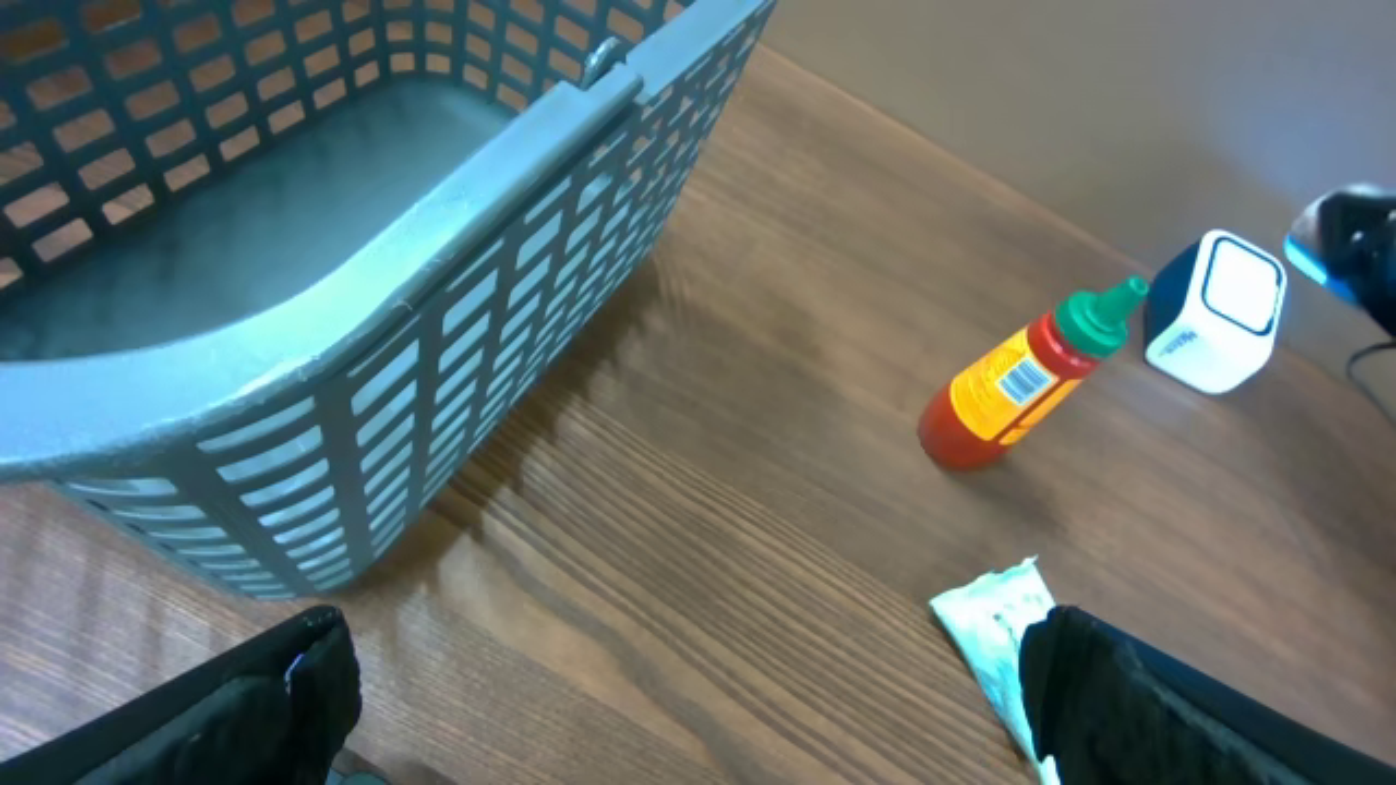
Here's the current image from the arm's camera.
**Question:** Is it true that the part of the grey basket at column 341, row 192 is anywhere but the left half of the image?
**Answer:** No.

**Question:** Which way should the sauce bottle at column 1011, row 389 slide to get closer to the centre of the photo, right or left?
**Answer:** Left.

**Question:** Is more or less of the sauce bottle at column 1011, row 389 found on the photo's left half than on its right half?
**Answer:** Less.

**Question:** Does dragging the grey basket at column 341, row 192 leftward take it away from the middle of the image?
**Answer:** Yes.

